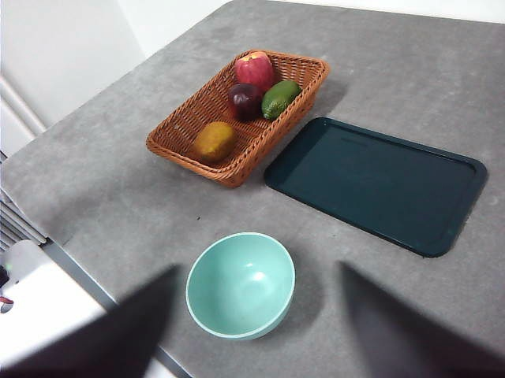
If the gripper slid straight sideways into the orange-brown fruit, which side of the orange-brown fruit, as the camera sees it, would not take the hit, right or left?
Left.

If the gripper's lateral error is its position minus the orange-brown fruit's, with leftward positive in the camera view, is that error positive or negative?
Negative.

